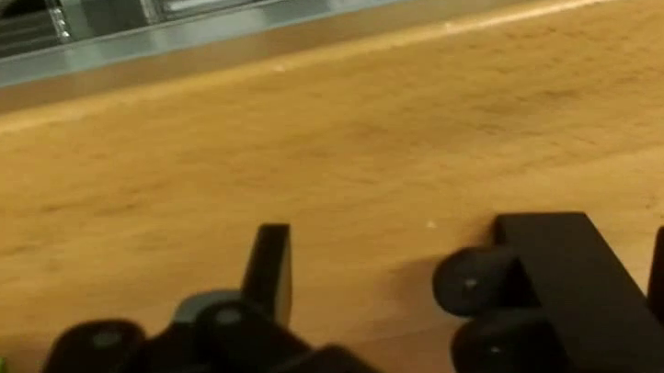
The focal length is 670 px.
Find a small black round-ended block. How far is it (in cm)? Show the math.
Location: (473, 272)
Edges: (432, 281), (505, 281)
Span in pixels = 505 - 432 = 73 px
Actual span ≈ 2.3 cm
Distance = focal length * actual span / span in pixels = 670 * 2.3 / 73 = 21.1 cm
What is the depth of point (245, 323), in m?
0.113
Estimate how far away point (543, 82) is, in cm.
21.1
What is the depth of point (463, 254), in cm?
21.3
